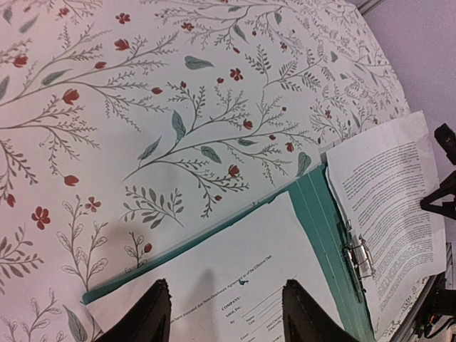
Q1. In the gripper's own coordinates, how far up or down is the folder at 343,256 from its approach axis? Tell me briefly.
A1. It's 122 mm down.

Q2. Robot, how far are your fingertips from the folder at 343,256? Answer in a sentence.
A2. The straight-line distance between the gripper tips and the folder at 343,256 is 229 mm.

